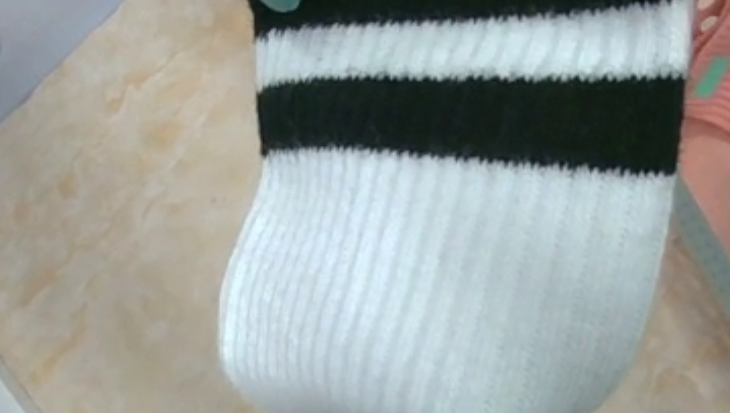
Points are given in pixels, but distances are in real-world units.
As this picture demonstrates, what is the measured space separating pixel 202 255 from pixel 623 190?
448 millimetres

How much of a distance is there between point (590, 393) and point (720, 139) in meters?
0.35

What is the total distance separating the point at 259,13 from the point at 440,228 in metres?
0.04

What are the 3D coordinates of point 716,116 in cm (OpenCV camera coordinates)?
(16.8, -4.3, 41.2)

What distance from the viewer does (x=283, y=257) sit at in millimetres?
121

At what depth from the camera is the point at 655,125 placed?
0.09 m

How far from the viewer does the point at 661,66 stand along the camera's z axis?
0.09 m

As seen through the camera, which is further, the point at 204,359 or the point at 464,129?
the point at 204,359

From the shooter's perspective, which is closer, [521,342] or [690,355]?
[521,342]

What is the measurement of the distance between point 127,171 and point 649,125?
1.695ft

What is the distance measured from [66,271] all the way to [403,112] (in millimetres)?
496

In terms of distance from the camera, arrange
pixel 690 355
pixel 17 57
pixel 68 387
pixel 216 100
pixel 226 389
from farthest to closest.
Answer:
pixel 17 57, pixel 216 100, pixel 68 387, pixel 226 389, pixel 690 355

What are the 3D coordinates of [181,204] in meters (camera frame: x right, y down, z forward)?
(-0.110, 0.000, 0.549)

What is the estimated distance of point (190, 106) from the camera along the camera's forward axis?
1.902ft

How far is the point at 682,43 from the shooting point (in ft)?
0.30

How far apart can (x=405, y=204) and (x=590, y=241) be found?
0.93 inches

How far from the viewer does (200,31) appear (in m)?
0.60

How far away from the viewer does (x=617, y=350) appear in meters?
0.10

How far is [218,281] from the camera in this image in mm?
515

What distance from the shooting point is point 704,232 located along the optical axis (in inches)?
12.98

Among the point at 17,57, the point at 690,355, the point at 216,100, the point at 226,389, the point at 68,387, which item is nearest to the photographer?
the point at 690,355

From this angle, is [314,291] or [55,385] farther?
[55,385]

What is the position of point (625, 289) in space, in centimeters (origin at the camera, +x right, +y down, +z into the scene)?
(3.0, 1.0, 9.9)
